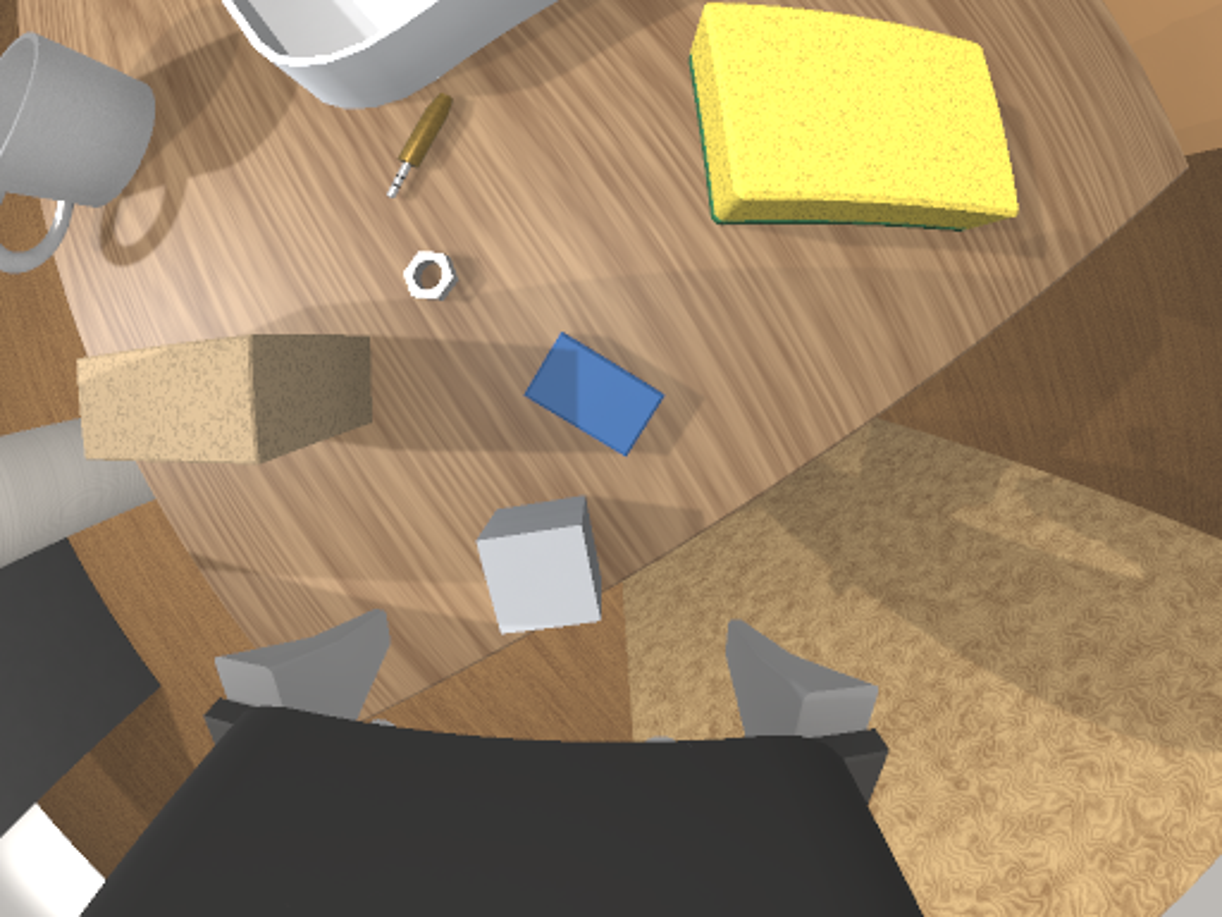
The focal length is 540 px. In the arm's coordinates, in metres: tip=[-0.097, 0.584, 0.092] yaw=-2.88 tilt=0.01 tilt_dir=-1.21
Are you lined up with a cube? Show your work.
Cube: at (542, 564)
Spot straight below the gripper: (570, 540)
Error right in the image ~ -0.009 m
Error up in the image ~ -0.009 m
Image right, in the arm's axes = (cos(yaw), sin(yaw)) = (cos(-2.88), sin(-2.88)) = (-0.966, -0.259)
Image up, in the arm's axes = (-sin(yaw), cos(yaw)) = (0.259, -0.966)
Move = error right * image right + error up * image up = -0.009 * (-0.966, -0.259) + (-0.009) * (0.259, -0.966) = (0.006, 0.011) m
Goal = tip + move = (-0.097, 0.584) + (0.006, 0.011) = (-0.091, 0.595) m
Length of the move = sqrt(0.006**2 + 0.011**2) = 0.013 m
Lined up (within 0.02 m)? 0.013 < 0.02, so yes
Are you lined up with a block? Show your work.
Block: at (593, 395)
Spot straight below the gripper: (570, 540)
Error right in the image ~ 0.007 m
Error up in the image ~ 0.042 m
Image right, in the arm's axes = (cos(yaw), sin(yaw)) = (cos(-2.88), sin(-2.88)) = (-0.966, -0.259)
Image up, in the arm's axes = (-sin(yaw), cos(yaw)) = (0.259, -0.966)
Move = error right * image right + error up * image up = 0.007 * (-0.966, -0.259) + 0.042 * (0.259, -0.966) = (0.004, -0.042) m
Goal = tip + move = (-0.097, 0.584) + (0.004, -0.042) = (-0.093, 0.542) m
Length of the move = sqrt(0.004**2 + (-0.042)**2) = 0.042 m
Lined up (within 0.02 m)? 0.042 >= 0.02, so no
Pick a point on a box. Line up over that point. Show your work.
Box: at (223, 397)
Spot straight below the gripper: (570, 540)
Error right in the image ~ -0.086 m
Error up in the image ~ 0.049 m
Image right, in the arm's axes = (cos(yaw), sin(yaw)) = (cos(-2.88), sin(-2.88)) = (-0.966, -0.259)
Image up, in the arm's axes = (-sin(yaw), cos(yaw)) = (0.259, -0.966)
Move = error right * image right + error up * image up = -0.086 * (-0.966, -0.259) + 0.049 * (0.259, -0.966) = (0.096, -0.025) m
Goal = tip + move = (-0.097, 0.584) + (0.096, -0.025) = (-0.001, 0.559) m
Length of the move = sqrt(0.096**2 + (-0.025)**2) = 0.099 m
Lined up to begin with (within 0.02 m)? 0.099 >= 0.02, so no
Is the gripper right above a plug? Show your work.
Plug: at (421, 139)
Spot straight below the gripper: (570, 540)
Error right in the image ~ -0.056 m
Error up in the image ~ 0.135 m
Image right, in the arm's axes = (cos(yaw), sin(yaw)) = (cos(-2.88), sin(-2.88)) = (-0.966, -0.259)
Image up, in the arm's axes = (-sin(yaw), cos(yaw)) = (0.259, -0.966)
Move = error right * image right + error up * image up = -0.056 * (-0.966, -0.259) + 0.135 * (0.259, -0.966) = (0.089, -0.116) m
Goal = tip + move = (-0.097, 0.584) + (0.089, -0.116) = (-0.008, 0.468) m
Length of the move = sqrt(0.089**2 + (-0.116)**2) = 0.146 m
Lined up (within 0.02 m)? 0.146 >= 0.02, so no
